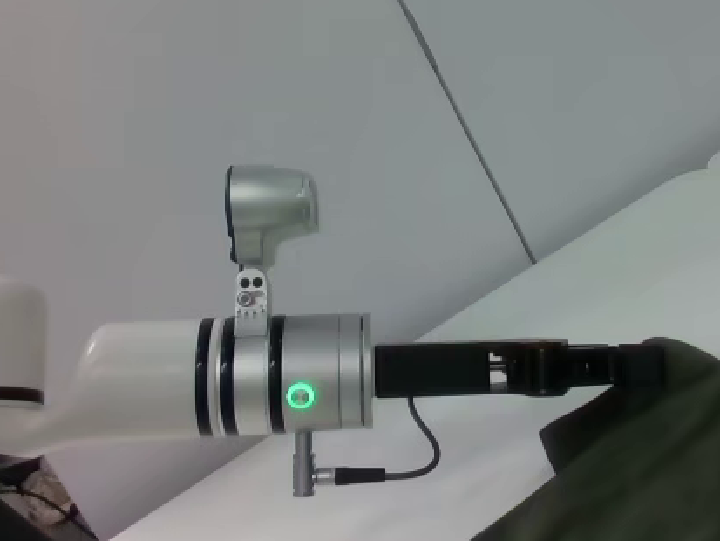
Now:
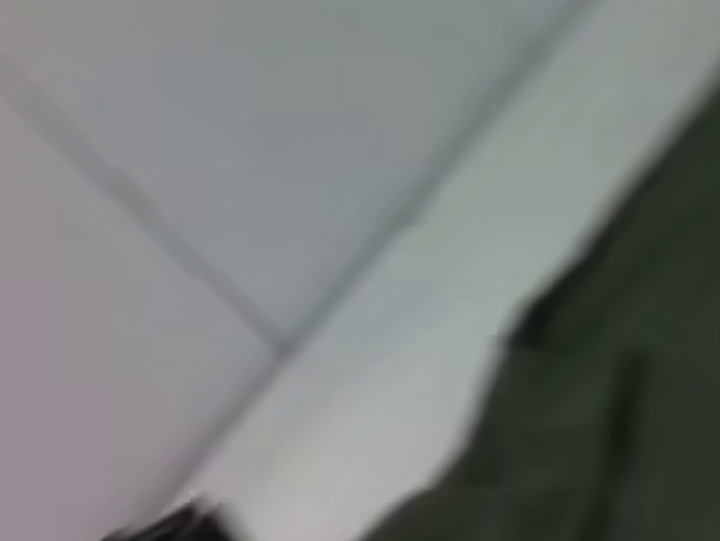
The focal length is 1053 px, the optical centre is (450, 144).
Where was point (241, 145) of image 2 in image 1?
[511, 27]
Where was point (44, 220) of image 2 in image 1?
[305, 42]
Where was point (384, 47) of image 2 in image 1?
out of view
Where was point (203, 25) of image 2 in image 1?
out of view
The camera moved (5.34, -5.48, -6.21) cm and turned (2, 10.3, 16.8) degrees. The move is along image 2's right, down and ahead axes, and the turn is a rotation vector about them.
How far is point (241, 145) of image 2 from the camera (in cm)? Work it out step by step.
In image 1: (511, 27)
Lens distortion: small
With the camera's turn undone = (511, 27) rotated by (-2, -10.3, -16.8) degrees = (292, 78)
Parallax in y = 78 - 145 = -67 px
Pixels from centre = 78 - 144 = -66 px
Depth = (focal length * move down - pixels from centre * move ahead) / parallax = (1053 * (-5.48) - (-66) * (-6.21)) / (-67) = (-5770.44 - 409.86) / (-67) = -6180.3 / (-67) = 92.2 cm
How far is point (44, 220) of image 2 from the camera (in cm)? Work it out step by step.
In image 1: (305, 42)
Lens distortion: small
With the camera's turn undone = (305, 42) rotated by (-2, -10.3, -16.8) degrees = (89, 151)
Parallax in y = 151 - 220 = -69 px
Pixels from centre = 151 - 144 = 7 px
Depth = (focal length * move down - pixels from centre * move ahead) / parallax = (1053 * (-5.48) - 7 * (-6.21)) / (-69) = (-5770.44 - (-43.47)) / (-69) = -5726.97 / (-69) = 83.0 cm
